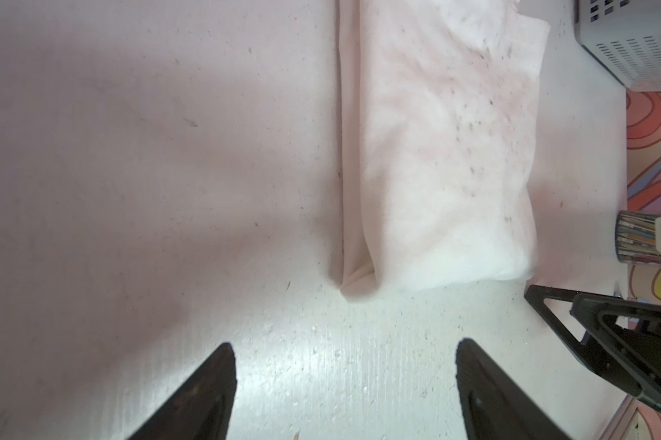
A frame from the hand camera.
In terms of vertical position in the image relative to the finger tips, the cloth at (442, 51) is further up.
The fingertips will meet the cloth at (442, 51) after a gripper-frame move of 57 millimetres right, 87 millimetres up and 111 millimetres forward.
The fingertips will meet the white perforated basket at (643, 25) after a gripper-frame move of 326 millimetres right, 110 millimetres up and 281 millimetres forward.
